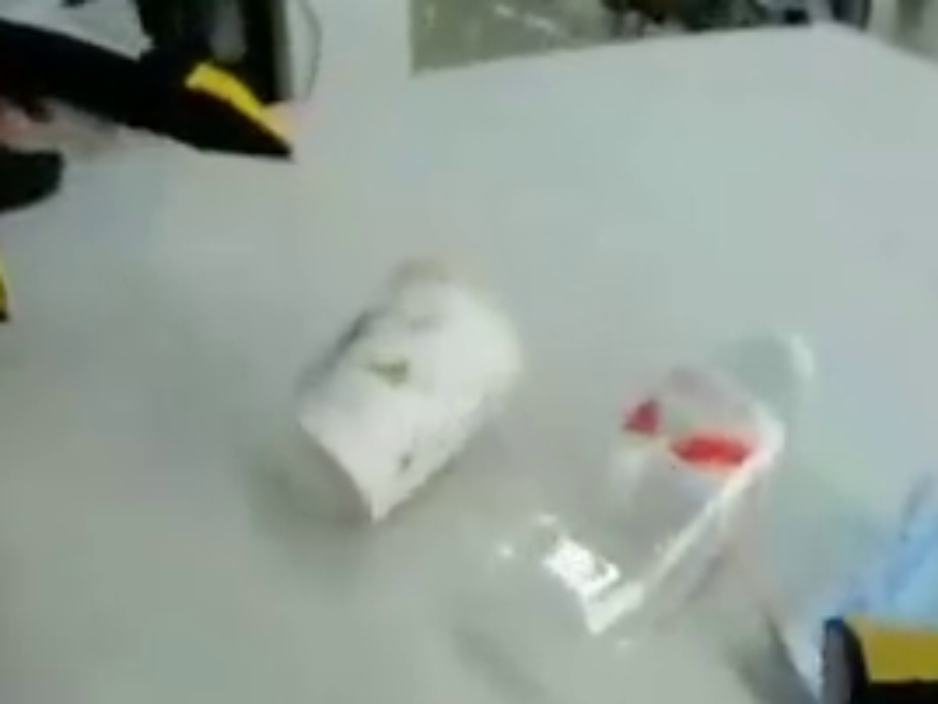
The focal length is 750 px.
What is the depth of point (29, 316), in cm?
38.7
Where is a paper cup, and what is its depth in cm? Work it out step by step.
Pixel: (425, 362)
Endpoints: (344, 332), (465, 443)
Size in pixels = √((465 − 344)² + (443 − 332)²) = 164 px
Physical size ≈ 5.9 cm
Distance from the camera = focal length × physical size / size in pixels = 750 × 5.9 / 164 = 27.0 cm
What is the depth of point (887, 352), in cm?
33.2
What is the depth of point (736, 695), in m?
0.201
